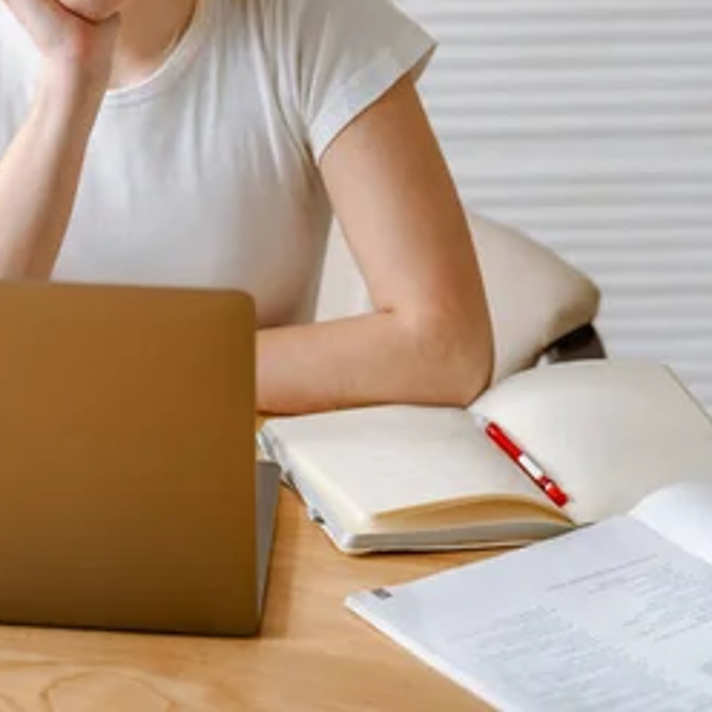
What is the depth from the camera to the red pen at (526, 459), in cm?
151.2
